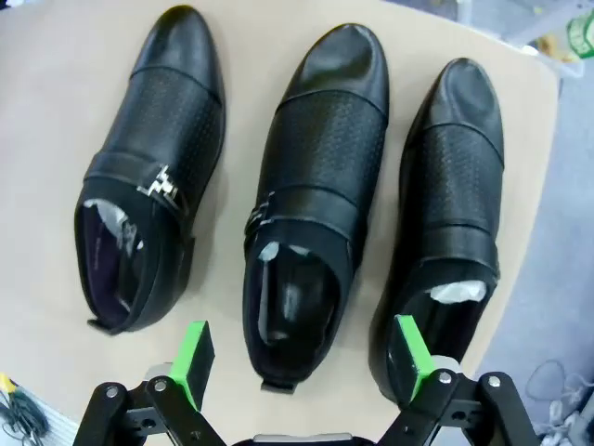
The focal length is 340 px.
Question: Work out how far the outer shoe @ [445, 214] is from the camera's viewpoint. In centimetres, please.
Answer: about 19.8 centimeters

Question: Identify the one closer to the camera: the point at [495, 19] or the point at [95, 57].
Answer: the point at [95, 57]

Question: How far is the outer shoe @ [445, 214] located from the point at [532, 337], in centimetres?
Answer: about 143.0 centimeters

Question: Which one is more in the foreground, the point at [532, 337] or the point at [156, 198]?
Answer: the point at [156, 198]

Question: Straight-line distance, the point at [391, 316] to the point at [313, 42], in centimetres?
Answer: about 22.0 centimeters

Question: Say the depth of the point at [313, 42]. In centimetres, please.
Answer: about 24.9 centimeters

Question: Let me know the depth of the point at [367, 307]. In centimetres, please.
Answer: about 29.0 centimeters

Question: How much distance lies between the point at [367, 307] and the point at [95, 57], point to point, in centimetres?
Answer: about 36.4 centimeters

